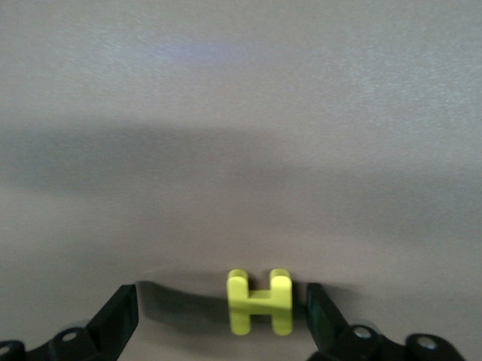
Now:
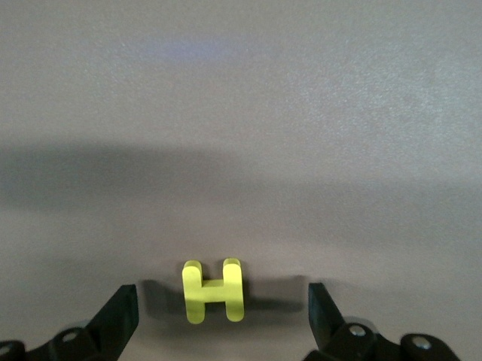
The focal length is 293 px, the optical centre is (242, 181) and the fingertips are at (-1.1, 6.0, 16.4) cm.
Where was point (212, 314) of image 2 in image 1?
[258, 327]
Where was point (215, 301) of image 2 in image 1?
[261, 313]
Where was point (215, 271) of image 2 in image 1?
[262, 281]
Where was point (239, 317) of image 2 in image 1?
[287, 331]
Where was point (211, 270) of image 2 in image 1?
[257, 280]
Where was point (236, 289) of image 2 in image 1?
[284, 301]
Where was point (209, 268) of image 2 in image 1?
[256, 277]
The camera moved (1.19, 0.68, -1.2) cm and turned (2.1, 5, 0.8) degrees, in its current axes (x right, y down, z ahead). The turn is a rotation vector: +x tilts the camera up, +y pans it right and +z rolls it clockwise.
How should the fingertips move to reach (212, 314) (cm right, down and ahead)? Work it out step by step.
Match in image 1: (258, 327)
Lens distortion: small
Without the rotation = (258, 327) rotated by (-2.1, -5, -0.8) degrees = (235, 340)
Parallax in y = 340 − 314 = 26 px
Pixels from centre = 340 − 181 = 159 px
Depth = (focal length × move down − pixels from centre × move ahead) ÷ parallax = (293 × 0.68 − 159 × (-1.2)) ÷ 26 = (199.24 − (-190.8)) ÷ 26 = 390.04 ÷ 26 = 15.0 cm
Right of the camera = (x − centre x) × depth ÷ focal length = (212 − 242) × 15.0 ÷ 293 = -1.5 cm
Down from the camera = (y − centre y) × depth ÷ focal length = (314 − 181) × 15.0 ÷ 293 = 6.8 cm
Offset = (right, down, depth) − fingertips = (-1.5, 6.8, 15.0) − (-1.1, 6.0, 16.4) = (-0.4, 0.8, -1.4) cm
Between the fingers? yes
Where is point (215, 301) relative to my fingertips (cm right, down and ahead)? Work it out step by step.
Match in image 1: (261, 313)
Lens distortion: small
Without the rotation = (261, 313) rotated by (-2.1, -5, -0.8) degrees = (237, 326)
Parallax in y = 326 − 301 = 25 px
Pixels from centre = 326 − 181 = 145 px
Depth = (focal length × move down − pixels from centre × move ahead) ÷ parallax = (293 × 0.68 − 145 × (-1.2)) ÷ 25 = (199.24 − (-174)) ÷ 25 = 373.24 ÷ 25 = 14.9 cm
Right of the camera = (x − centre x) × depth ÷ focal length = (215 − 242) × 14.9 ÷ 293 = -1.4 cm
Down from the camera = (y − centre y) × depth ÷ focal length = (301 − 181) × 14.9 ÷ 293 = 6.1 cm
Offset = (right, down, depth) − fingertips = (-1.4, 6.1, 14.9) − (-1.1, 6.0, 16.4) = (-0.3, 0.1, -1.5) cm
Between the fingers? yes
